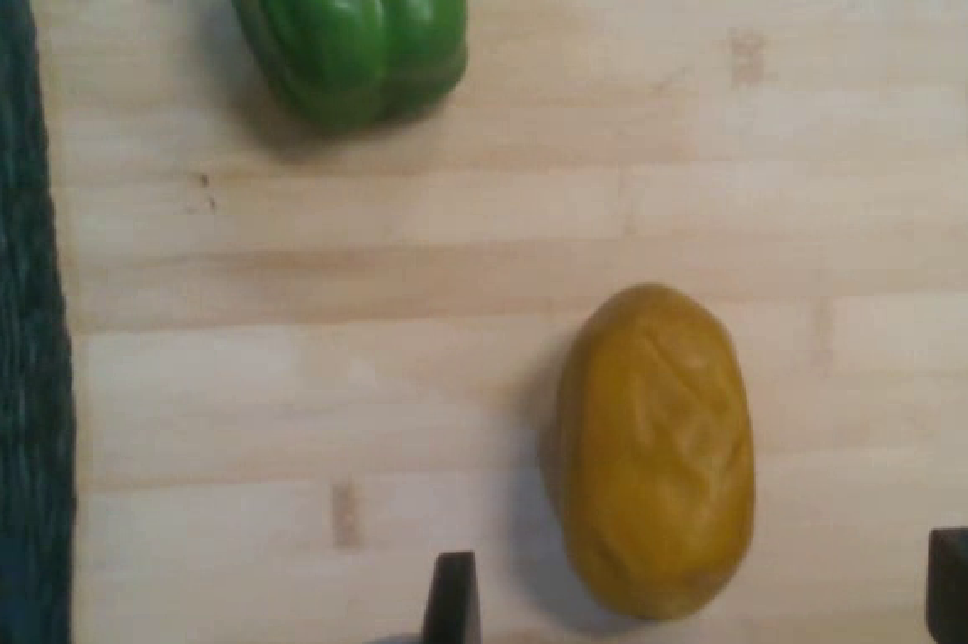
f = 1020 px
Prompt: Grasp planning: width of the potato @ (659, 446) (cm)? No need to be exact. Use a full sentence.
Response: A grasp on the potato @ (659, 446) requires a jaw opening of about 5 cm.

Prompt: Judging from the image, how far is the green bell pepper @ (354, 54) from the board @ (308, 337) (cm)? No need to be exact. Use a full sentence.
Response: distance from the green bell pepper @ (354, 54) to the board @ (308, 337) is roughly 8 cm

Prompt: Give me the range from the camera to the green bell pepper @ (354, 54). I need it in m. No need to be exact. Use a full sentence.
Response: From where the picture was taken, the green bell pepper @ (354, 54) is about 0.28 m away.

